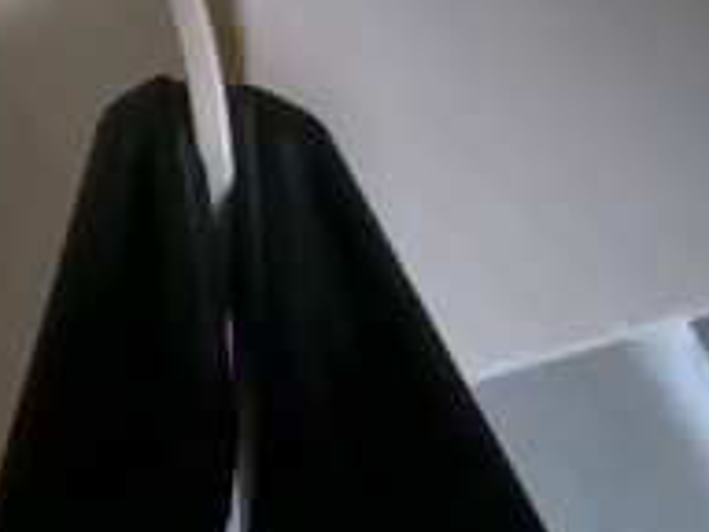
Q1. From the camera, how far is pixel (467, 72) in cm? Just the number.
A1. 20.1

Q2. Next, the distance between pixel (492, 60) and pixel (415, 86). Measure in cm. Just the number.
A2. 1.3

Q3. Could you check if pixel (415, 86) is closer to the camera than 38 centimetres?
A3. Yes.

